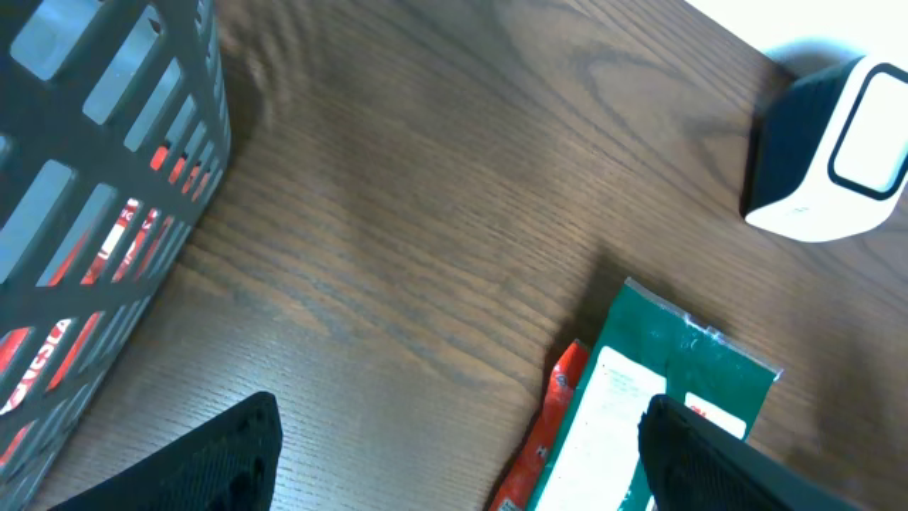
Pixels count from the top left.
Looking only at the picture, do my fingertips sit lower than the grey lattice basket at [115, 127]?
yes
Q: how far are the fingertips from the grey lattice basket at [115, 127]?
94 mm
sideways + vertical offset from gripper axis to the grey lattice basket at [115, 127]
left 72 mm, then up 54 mm
